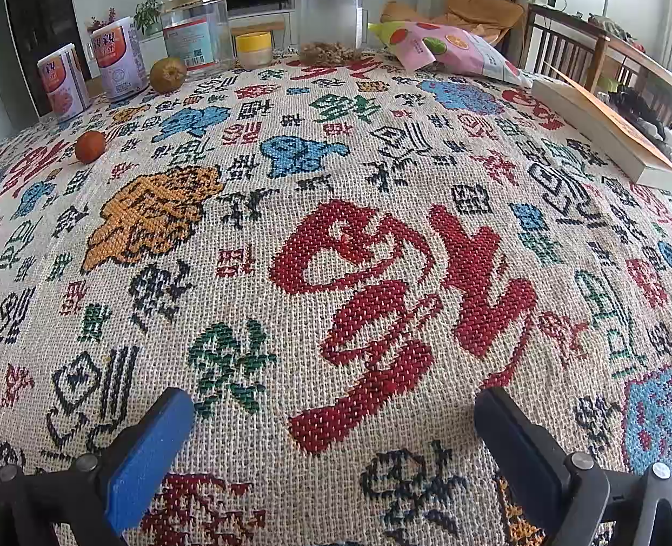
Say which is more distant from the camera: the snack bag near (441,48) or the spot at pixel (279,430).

The snack bag near (441,48).

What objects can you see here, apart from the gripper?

Two cartons, jars, two small round fruits, a pink bag, a book, a patterned cloth

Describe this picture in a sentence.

A gripper with two blue-padded fingers is over a table covered by a cream cloth woven with colourful Chinese-style characters, with cartons, jars, small round fruit, a pink bag and a book towards the back.

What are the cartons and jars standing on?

The patterned tablecloth

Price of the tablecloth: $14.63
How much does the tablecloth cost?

$14.63

